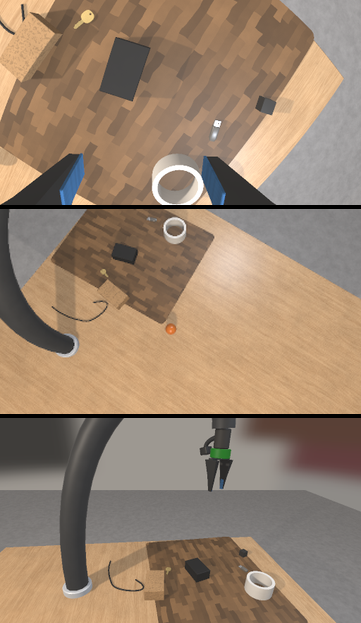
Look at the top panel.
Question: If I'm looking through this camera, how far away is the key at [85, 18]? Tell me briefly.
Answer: From the lens, the key at [85, 18] is about 399 mm away.

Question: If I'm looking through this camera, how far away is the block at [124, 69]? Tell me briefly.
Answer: From the lens, the block at [124, 69] is about 392 mm away.

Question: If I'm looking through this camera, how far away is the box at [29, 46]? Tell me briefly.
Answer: From the lens, the box at [29, 46] is about 364 mm away.

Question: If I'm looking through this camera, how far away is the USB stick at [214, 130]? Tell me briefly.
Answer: From the lens, the USB stick at [214, 130] is about 464 mm away.

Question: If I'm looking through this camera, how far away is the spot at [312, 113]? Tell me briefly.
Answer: From the lens, the spot at [312, 113] is about 492 mm away.

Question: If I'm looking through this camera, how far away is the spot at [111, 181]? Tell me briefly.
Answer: From the lens, the spot at [111, 181] is about 478 mm away.

